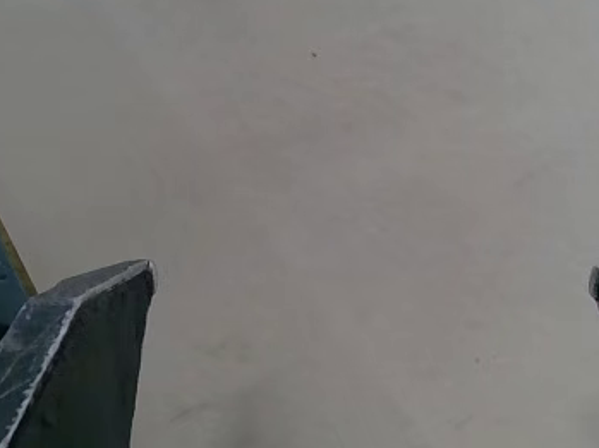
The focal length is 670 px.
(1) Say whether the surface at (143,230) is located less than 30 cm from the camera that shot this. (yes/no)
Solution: Yes
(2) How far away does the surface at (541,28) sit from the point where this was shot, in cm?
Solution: Close to 20.4 cm.
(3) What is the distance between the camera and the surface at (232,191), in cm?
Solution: Looks like 16.9 cm.
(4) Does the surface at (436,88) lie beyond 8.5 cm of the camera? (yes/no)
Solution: Yes
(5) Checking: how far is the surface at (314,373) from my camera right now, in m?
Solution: Close to 0.145 m.
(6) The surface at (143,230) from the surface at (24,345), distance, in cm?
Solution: About 9.2 cm, straight-line.
